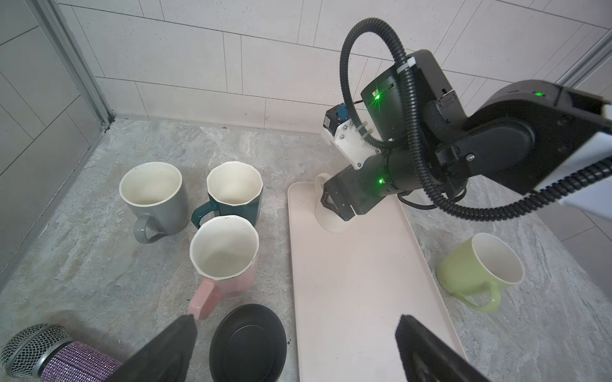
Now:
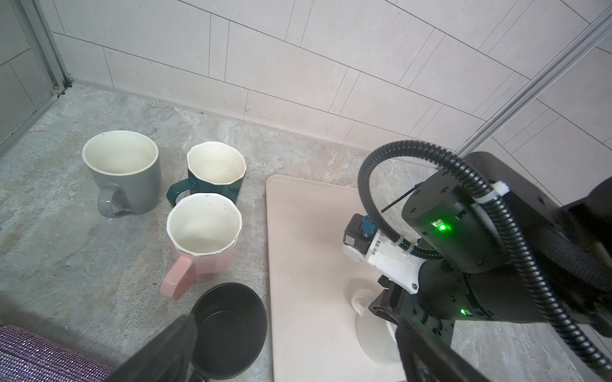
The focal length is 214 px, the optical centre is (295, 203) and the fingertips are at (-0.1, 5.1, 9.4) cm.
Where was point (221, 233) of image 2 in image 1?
[241, 253]
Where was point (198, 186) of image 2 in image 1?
[219, 207]
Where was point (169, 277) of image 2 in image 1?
[194, 301]
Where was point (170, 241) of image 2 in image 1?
[195, 265]
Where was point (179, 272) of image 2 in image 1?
[203, 296]
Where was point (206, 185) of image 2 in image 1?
[226, 206]
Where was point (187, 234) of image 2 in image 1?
[210, 257]
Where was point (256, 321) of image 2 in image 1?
[278, 338]
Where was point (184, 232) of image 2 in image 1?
[207, 256]
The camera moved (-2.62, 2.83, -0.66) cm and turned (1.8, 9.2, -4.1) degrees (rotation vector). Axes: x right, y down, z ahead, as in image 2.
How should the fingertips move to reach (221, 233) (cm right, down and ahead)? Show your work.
Same point in image 1: (241, 253)
Lens distortion: small, but non-square pixels can throw off triangulation
Depth: about 30.5 cm
Right of the camera: about -10.6 cm
Down from the camera: about 4.0 cm
From the fingertips = (right, down, depth) - fingertips = (-10.6, 4.0, 30.5) - (-0.1, 5.1, 9.4) = (-10.5, -1.1, 21.1) cm
Would closing now pinch that exact spot? no
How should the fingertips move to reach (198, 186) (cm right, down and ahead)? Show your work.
Same point in image 1: (219, 207)
Lens distortion: small
Without the rotation = (219, 207) rotated by (-1.8, -9.2, 4.1) degrees = (177, 207)
Shift in x = 177 - 198 = -21 px
Pixels from centre = 177 - 295 = -118 px
Depth = (focal length * move right - pixels from centre * move ahead) / shift = (214 * (-2.62) - (-118) * (-0.66)) / (-21) = (-560.68 - 77.88) / (-21) = -638.56 / (-21) = 30.4 cm
Right of the camera = (x - centre x) * depth / focal length = (198 - 295) * 30.4 / 214 = -13.8 cm
Down from the camera = (y - centre y) * depth / focal length = (186 - 203) * 30.4 / 214 = -2.4 cm
From the fingertips = (right, down, depth) - fingertips = (-13.8, -2.4, 30.4) - (-0.1, 5.1, 9.4) = (-13.7, -7.5, 21.0) cm
Would closing now pinch that exact spot? no
